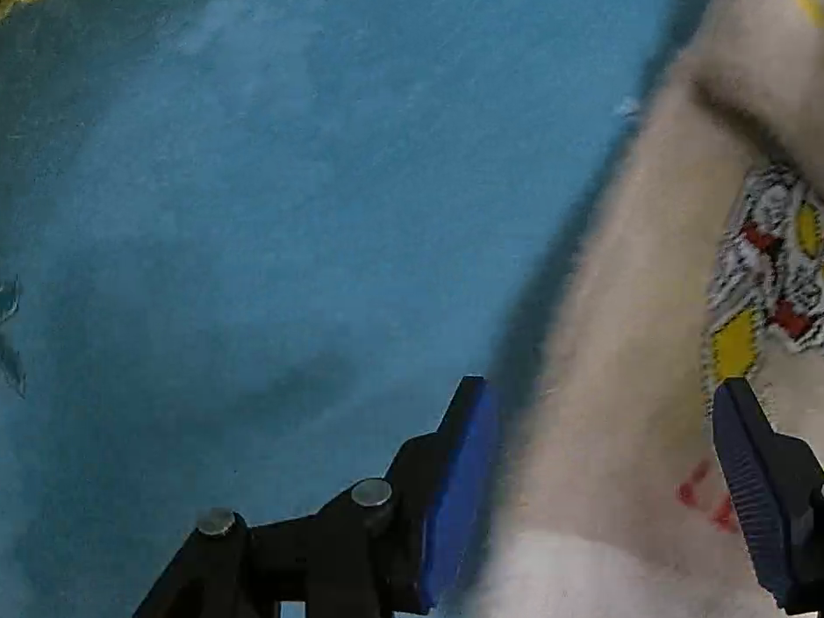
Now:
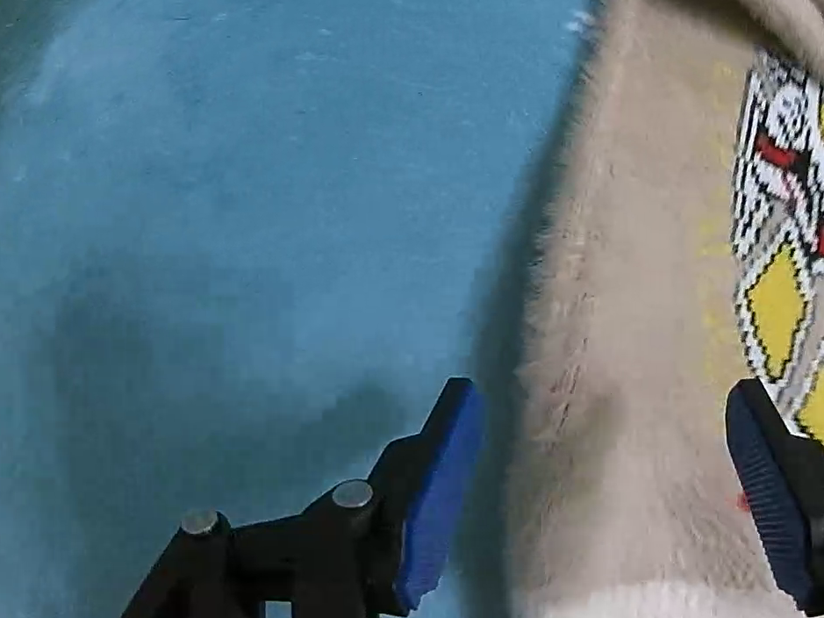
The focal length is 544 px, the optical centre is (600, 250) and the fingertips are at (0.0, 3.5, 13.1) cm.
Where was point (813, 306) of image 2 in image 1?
[762, 358]
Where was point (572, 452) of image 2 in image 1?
[559, 435]
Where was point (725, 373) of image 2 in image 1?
[685, 394]
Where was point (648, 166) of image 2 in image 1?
[657, 229]
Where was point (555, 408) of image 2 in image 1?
[548, 406]
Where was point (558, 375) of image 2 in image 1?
[556, 381]
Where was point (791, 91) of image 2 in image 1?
[779, 191]
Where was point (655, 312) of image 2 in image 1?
[640, 340]
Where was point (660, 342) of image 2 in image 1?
[640, 363]
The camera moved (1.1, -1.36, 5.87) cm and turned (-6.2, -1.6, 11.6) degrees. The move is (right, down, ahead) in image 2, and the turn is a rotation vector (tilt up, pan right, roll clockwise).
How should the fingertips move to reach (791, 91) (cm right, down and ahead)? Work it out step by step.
Match in image 1: (779, 191)
Lens distortion: too large to triangulate
Depth ≈ 22.9 cm
Right of the camera ≈ 8.6 cm
Down from the camera ≈ -7.2 cm
From the fingertips = (right, down, depth) - fingertips = (8.6, -7.2, 22.9) - (0.0, 3.5, 13.1) = (8.6, -10.7, 9.8) cm
Between the fingers? no
